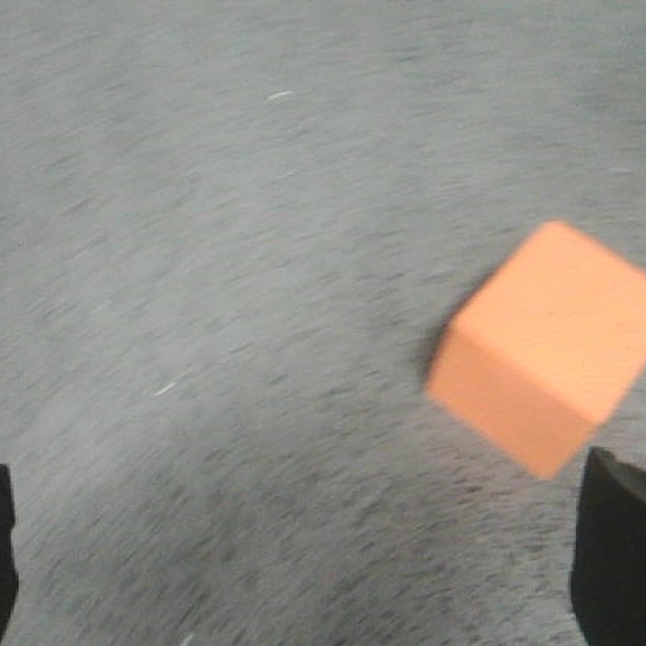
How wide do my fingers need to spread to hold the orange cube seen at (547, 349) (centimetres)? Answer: I'd put it at 5.9 cm.
